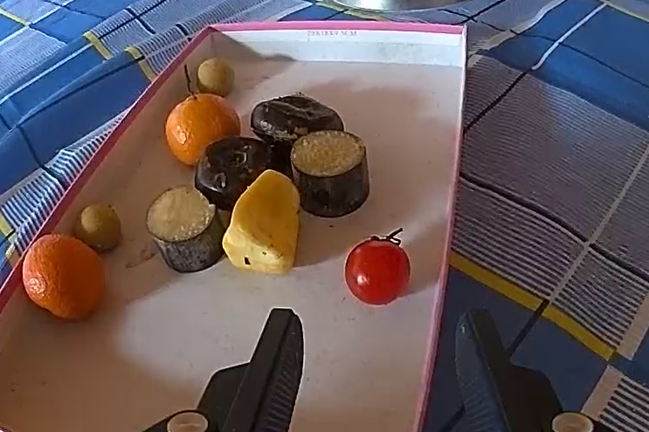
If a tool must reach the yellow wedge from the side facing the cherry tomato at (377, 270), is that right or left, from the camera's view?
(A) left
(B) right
B

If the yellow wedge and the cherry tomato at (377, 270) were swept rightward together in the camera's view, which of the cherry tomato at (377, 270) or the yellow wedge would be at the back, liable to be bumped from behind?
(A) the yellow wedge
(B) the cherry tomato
A

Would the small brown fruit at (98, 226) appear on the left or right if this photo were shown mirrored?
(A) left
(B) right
B

